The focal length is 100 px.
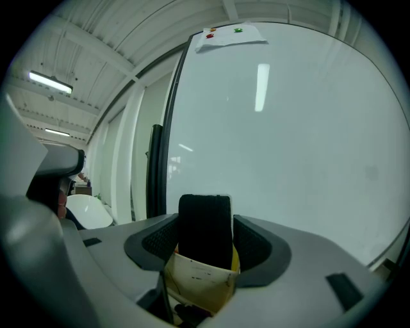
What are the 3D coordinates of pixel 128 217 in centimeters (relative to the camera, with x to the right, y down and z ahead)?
(-108.9, 71.8, 105.3)

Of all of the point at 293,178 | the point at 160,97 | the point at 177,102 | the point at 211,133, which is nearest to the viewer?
the point at 293,178

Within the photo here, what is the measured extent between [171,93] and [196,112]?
0.328ft

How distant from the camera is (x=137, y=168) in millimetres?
1090

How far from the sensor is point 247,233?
0.232 ft

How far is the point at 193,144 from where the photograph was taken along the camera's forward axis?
141 mm

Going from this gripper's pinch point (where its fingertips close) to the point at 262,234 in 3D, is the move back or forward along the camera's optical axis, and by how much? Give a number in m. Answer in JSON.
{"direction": "back", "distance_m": 0.051}

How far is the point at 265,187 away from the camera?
0.100m

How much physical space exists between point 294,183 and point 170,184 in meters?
0.170

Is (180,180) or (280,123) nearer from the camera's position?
(280,123)

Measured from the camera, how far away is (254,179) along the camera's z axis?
0.106 m

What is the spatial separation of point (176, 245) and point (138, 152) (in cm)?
134.8

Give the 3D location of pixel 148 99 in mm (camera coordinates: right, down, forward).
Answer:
(-854, -1000, 1144)

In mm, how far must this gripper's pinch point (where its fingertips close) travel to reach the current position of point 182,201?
23

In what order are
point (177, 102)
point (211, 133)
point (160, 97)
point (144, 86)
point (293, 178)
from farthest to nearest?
point (144, 86) → point (160, 97) → point (177, 102) → point (211, 133) → point (293, 178)

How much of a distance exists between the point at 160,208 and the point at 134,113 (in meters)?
1.671

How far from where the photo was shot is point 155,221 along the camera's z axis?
0.083 metres

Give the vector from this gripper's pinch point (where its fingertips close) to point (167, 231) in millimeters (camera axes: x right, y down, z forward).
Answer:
(-30, 9, -28)

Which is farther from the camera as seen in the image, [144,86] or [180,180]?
[144,86]

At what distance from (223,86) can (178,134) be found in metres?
0.114

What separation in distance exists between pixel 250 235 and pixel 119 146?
1531mm

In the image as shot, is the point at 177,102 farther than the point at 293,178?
Yes

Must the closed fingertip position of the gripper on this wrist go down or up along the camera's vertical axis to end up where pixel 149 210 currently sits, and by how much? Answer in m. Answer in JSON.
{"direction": "down", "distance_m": 0.023}

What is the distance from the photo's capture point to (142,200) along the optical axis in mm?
1026

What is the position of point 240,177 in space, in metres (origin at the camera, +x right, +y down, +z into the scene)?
(0.041, 0.013, 0.112)

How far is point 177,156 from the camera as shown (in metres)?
0.150

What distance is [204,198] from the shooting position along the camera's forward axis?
4.11 inches
